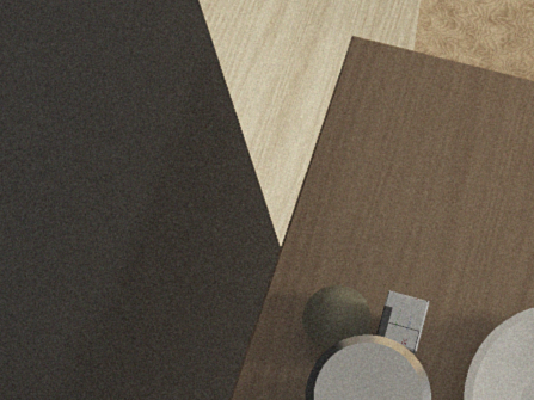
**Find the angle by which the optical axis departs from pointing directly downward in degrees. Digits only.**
22

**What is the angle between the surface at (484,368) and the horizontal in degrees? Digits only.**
44

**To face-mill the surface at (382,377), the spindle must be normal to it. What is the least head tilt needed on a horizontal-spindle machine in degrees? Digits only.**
90

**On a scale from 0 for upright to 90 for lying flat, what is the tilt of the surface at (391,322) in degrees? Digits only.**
90

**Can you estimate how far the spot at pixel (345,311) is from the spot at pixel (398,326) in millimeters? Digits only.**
40

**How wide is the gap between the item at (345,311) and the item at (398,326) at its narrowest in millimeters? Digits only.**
6

